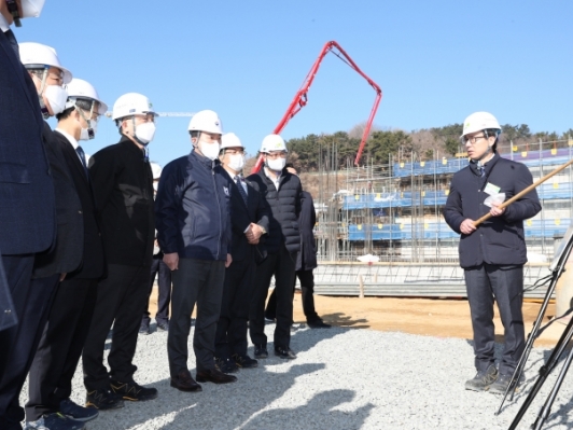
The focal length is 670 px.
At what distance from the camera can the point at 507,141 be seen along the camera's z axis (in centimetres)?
6203

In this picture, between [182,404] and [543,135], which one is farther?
[543,135]

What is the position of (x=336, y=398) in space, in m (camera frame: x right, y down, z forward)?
(0.37, 1.36, 4.96)

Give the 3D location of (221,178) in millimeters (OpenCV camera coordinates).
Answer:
(-562, -316, 5746)

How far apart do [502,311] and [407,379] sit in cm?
100

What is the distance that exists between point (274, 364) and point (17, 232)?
15.5ft

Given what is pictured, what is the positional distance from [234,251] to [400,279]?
21.3m

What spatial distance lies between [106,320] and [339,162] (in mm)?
69063

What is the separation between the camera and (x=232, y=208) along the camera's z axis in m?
6.56

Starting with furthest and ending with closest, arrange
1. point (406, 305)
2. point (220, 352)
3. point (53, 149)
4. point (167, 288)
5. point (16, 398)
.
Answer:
point (406, 305) > point (167, 288) > point (220, 352) > point (53, 149) > point (16, 398)

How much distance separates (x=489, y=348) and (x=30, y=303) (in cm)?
393

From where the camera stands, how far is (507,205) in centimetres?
538

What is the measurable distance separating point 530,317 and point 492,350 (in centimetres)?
810

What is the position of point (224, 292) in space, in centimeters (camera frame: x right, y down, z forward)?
(-61, 77, 657)

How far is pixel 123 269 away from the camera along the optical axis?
4.73 metres

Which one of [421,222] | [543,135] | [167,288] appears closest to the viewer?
[167,288]

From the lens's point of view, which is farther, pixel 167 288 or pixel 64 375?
pixel 167 288

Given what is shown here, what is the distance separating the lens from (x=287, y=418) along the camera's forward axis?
4.38m

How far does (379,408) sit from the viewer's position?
15.2 ft

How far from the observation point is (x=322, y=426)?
4125 millimetres

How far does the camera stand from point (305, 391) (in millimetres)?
5206

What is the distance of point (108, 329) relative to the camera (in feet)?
15.3

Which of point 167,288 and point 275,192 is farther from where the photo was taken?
point 167,288
